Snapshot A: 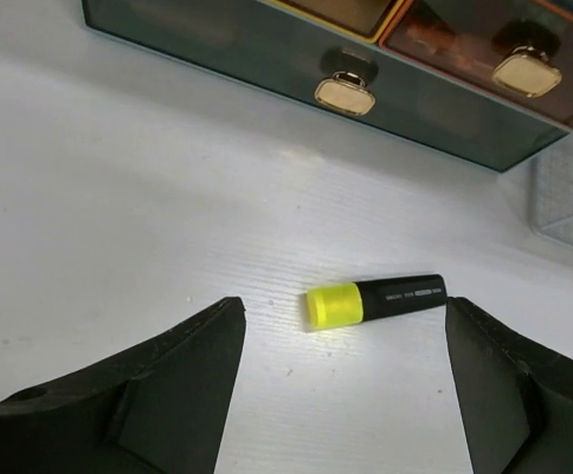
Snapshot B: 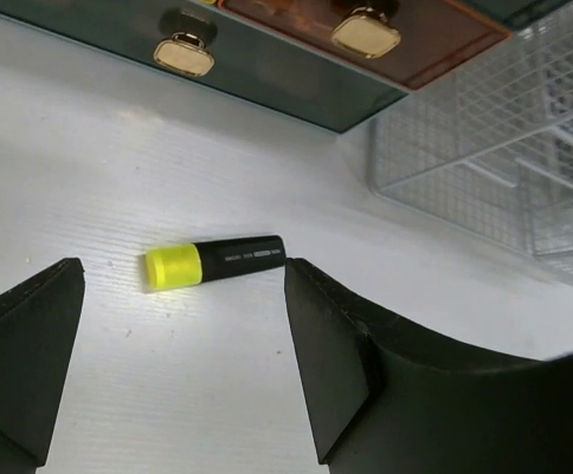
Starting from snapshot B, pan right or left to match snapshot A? Left
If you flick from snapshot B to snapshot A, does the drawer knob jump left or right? Right
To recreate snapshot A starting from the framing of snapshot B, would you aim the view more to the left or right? Left
